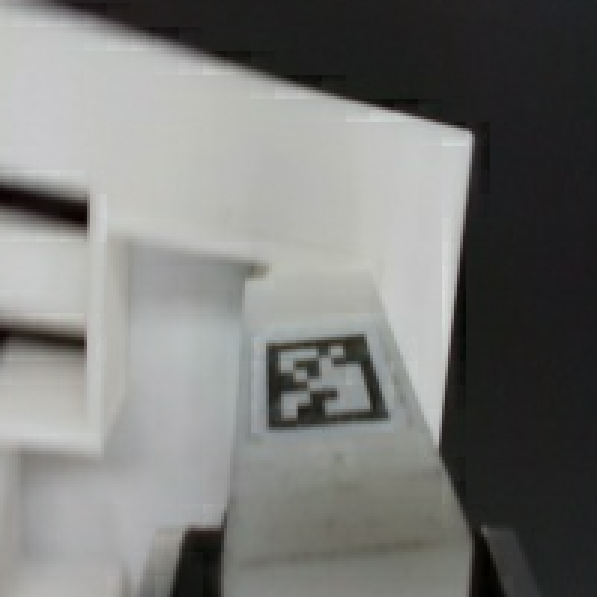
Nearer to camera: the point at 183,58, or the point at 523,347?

the point at 183,58

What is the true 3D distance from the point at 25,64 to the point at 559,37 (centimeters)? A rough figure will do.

15 centimetres

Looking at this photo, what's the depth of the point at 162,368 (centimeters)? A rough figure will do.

15 centimetres

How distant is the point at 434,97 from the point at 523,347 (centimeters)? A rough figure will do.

6 centimetres

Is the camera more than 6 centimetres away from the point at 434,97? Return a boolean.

true

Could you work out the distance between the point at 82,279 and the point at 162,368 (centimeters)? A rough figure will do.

3 centimetres

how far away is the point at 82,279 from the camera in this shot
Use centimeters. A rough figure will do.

13 centimetres

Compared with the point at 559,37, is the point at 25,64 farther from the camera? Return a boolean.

false

